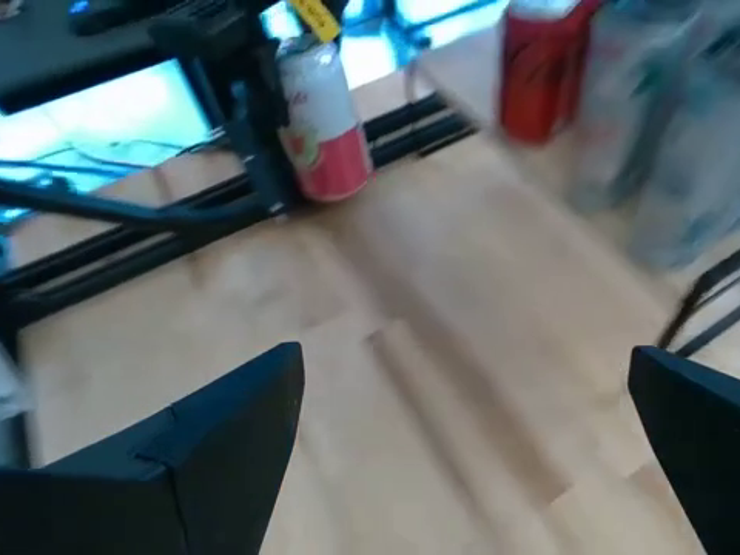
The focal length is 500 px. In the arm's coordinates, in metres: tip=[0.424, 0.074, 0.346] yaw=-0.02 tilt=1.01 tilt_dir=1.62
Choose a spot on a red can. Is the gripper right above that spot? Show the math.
Red can: at (548, 23)
Where the gripper would land: below the picture
Gap right in the picture ≈ 0.066 m
Gap up in the picture ≈ 0.324 m
Picture right, in the arm's axes = (cos(yaw), sin(yaw)) = (cos(-0.02), sin(-0.02)) = (1.000, -0.020)
Picture up, in the arm's axes = (-sin(yaw), cos(yaw)) = (0.020, 1.000)
Move = gap right × picture right + gap up × picture up = 0.066 × (1.000, -0.020) + 0.324 × (0.020, 1.000) = (0.072, 0.323) m
Goal = tip + move = (0.424, 0.074) + (0.072, 0.323) = (0.496, 0.397) m
Distance to move = √(0.072² + 0.323²) = 0.331 m
Lined up (within 0.02 m)? 0.331 ≥ 0.02, so no
